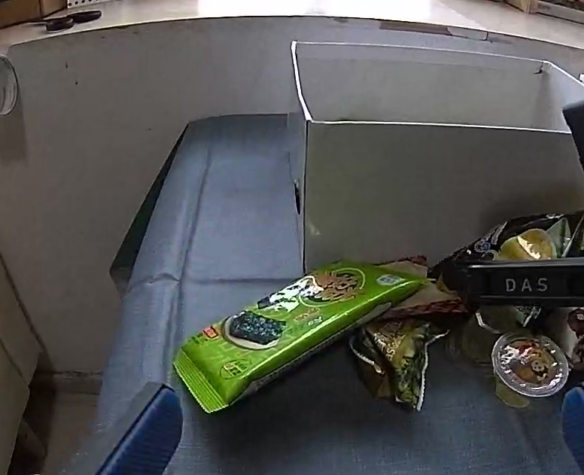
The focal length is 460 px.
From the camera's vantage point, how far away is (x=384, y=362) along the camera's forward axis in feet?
0.786

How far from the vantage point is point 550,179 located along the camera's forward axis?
29.6 centimetres

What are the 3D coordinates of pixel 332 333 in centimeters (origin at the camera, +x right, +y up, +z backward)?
(2.1, -5.1, -24.0)

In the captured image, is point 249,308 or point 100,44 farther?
point 100,44

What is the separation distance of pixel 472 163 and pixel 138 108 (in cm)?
44.4

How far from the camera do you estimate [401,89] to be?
45.7cm

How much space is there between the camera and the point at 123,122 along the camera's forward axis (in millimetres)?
577

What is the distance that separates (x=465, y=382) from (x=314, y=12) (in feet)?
1.508

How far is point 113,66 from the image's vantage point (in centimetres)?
53.1

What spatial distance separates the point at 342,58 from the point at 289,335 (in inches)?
12.04

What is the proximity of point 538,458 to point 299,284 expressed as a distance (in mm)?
183

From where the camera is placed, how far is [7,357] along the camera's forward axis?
704mm

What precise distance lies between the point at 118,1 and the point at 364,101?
1.740ft

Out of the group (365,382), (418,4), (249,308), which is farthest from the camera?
(418,4)

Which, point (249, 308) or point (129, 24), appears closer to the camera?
point (249, 308)

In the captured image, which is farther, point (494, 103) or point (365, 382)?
point (494, 103)

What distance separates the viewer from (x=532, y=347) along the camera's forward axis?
0.238 m

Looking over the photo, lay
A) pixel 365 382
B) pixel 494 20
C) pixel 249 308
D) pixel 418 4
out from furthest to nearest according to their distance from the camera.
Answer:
pixel 418 4, pixel 494 20, pixel 249 308, pixel 365 382

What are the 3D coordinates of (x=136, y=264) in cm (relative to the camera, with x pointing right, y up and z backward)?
(-12.8, -2.1, -36.4)

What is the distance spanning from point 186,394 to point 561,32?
0.724m

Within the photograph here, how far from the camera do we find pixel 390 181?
0.958ft

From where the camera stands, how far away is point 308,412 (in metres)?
0.248

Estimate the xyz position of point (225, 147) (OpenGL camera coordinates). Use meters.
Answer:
(-0.076, 0.099, -0.506)
